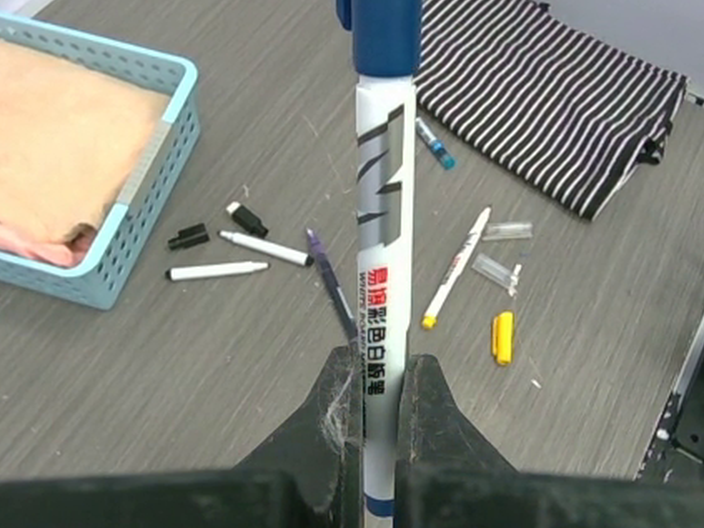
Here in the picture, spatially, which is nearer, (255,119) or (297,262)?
(297,262)

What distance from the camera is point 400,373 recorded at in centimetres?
13.0

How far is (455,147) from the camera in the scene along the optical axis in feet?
2.004

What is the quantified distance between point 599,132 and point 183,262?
1.287 ft

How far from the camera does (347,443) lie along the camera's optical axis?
0.091 metres

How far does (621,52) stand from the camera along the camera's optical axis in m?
0.670

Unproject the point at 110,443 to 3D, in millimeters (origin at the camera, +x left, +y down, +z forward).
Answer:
(177, 132, 481)

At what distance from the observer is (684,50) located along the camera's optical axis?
67.0cm

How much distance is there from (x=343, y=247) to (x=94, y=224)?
7.77 inches

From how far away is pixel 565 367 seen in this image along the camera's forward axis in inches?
20.11

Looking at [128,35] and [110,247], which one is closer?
[110,247]

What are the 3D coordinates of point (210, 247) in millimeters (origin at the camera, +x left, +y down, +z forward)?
(119, -14, 559)

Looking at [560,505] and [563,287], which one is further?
[563,287]

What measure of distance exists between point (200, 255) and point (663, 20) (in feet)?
1.700

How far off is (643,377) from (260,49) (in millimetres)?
475

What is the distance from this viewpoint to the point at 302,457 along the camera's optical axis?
0.282 ft

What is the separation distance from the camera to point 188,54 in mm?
663

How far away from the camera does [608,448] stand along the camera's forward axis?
18.92 inches

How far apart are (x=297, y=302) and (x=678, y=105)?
42.3 centimetres

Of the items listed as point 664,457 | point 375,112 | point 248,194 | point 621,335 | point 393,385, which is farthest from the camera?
point 248,194

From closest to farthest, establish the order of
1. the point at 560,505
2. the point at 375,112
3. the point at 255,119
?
1. the point at 560,505
2. the point at 375,112
3. the point at 255,119

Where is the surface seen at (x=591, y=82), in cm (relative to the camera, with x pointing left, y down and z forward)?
(-23.8, -18.0, 64.1)

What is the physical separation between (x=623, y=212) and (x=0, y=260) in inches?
19.92
